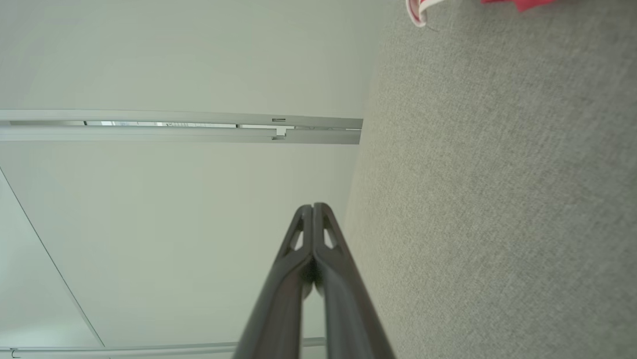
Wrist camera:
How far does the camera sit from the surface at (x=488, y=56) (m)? about 0.182 metres
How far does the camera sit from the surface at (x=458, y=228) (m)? about 0.205 metres
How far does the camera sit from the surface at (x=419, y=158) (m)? about 0.259 metres
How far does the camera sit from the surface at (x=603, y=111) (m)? about 0.120 metres
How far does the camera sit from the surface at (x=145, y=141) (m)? about 0.659 metres
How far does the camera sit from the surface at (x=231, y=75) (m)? about 0.610 metres
